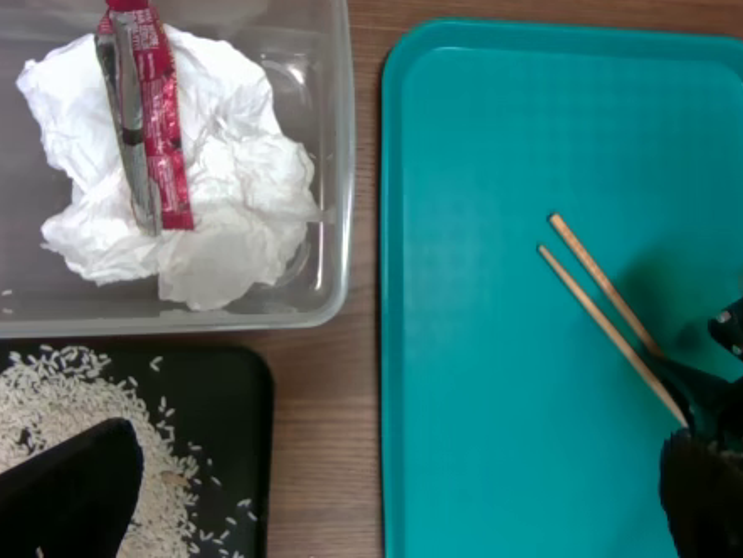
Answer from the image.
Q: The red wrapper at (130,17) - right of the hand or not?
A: no
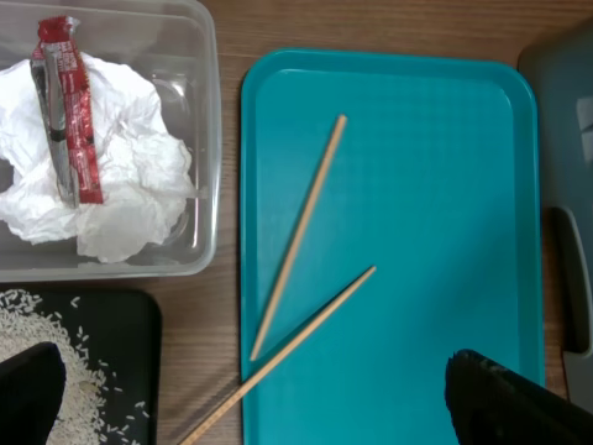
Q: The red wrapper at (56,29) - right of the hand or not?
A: no
